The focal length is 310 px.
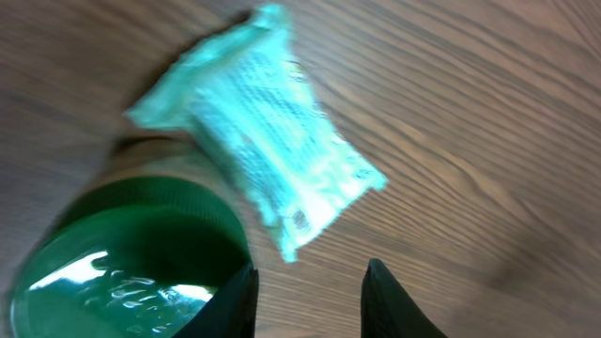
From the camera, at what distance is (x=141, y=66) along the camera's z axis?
143 millimetres

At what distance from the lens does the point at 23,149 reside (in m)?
0.14

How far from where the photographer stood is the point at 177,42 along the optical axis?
0.14m

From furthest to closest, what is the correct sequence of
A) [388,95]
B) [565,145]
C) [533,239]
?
[533,239] > [565,145] > [388,95]

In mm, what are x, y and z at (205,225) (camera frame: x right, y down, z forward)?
(-30, 17, 94)

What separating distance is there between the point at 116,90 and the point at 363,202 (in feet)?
0.51

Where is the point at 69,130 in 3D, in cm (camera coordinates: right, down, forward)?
(-10.9, -1.8, 14.1)

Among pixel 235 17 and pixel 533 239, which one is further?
pixel 533 239

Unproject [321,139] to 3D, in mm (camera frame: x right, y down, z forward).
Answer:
(11, -18, 180)

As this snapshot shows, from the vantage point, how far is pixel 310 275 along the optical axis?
0.21 meters

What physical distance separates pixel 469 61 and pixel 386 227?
12.5 cm

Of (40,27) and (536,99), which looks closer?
(40,27)

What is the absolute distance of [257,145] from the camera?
16.6 centimetres

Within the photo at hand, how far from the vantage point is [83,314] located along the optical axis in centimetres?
8.5

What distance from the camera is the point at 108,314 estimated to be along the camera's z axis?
0.09m

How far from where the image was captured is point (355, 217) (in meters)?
0.21

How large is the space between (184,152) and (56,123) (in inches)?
2.28

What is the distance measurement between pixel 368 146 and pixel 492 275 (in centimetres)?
19.0

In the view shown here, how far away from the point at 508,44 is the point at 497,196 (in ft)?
0.38

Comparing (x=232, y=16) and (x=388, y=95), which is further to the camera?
(x=388, y=95)

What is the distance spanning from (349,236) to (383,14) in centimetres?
14.0

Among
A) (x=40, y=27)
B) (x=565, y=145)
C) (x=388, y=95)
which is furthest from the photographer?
(x=565, y=145)

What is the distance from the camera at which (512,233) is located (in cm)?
26.6
